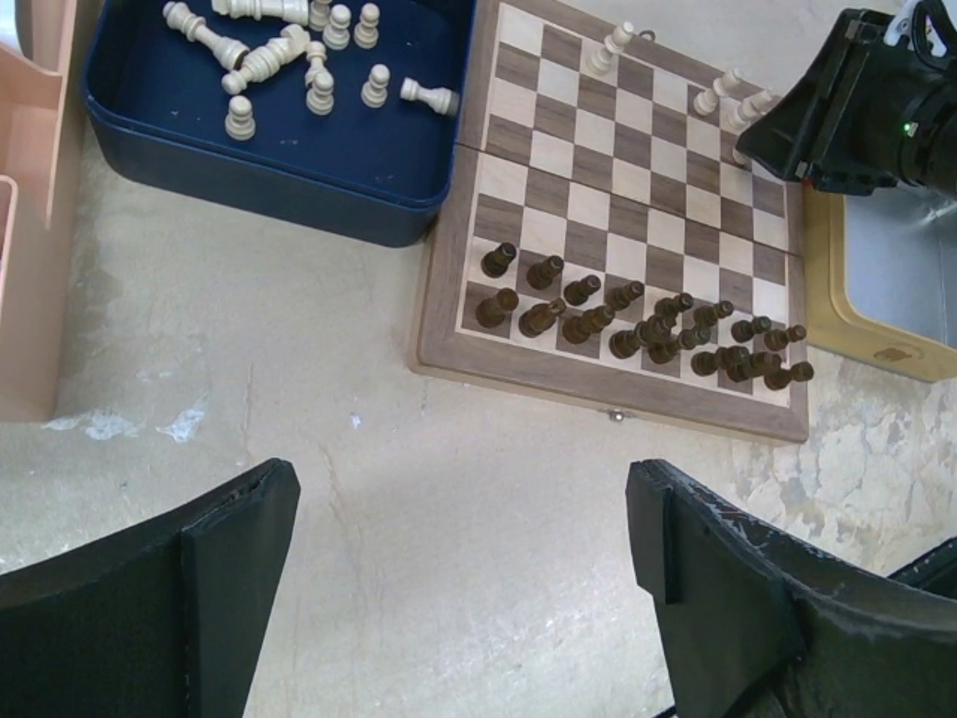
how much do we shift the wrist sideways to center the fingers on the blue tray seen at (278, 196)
left: 0.114 m
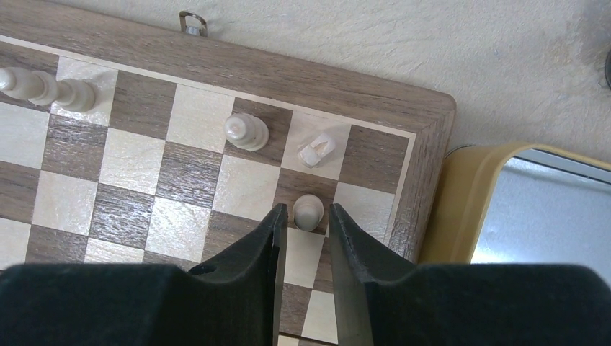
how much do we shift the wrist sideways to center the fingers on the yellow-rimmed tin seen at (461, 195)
right: 0.074 m
